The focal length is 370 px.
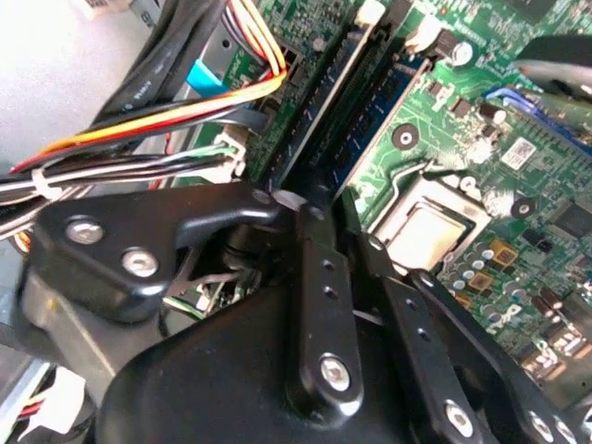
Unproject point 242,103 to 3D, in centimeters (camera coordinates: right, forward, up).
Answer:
(-1.6, 11.4, 3.6)

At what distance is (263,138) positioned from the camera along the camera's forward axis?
6.31 inches

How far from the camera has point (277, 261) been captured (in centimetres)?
11.1

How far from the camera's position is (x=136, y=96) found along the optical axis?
0.100 meters

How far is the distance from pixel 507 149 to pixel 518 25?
5.2 centimetres

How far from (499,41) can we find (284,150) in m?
0.096

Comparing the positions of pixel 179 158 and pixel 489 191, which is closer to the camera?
pixel 179 158

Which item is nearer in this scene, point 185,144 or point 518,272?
point 185,144

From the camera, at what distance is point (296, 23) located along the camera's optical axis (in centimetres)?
13.9

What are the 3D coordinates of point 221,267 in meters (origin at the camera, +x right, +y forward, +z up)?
(-0.022, 0.109, -0.014)

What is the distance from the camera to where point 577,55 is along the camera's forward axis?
10.0 centimetres

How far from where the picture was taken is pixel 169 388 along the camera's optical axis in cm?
5.6

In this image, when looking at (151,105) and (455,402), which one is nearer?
(455,402)

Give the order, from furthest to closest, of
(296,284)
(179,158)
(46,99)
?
(46,99), (179,158), (296,284)

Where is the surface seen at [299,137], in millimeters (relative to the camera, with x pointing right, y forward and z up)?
(2, 135, 30)

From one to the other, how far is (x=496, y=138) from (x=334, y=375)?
146mm

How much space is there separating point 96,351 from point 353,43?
0.112m

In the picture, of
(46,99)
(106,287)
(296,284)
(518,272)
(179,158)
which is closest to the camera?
(106,287)

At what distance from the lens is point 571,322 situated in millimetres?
210

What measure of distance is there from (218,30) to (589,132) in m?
0.146

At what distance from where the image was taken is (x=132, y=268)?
6.8 cm

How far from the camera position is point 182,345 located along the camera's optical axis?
0.208ft

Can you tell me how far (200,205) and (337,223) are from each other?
0.058m
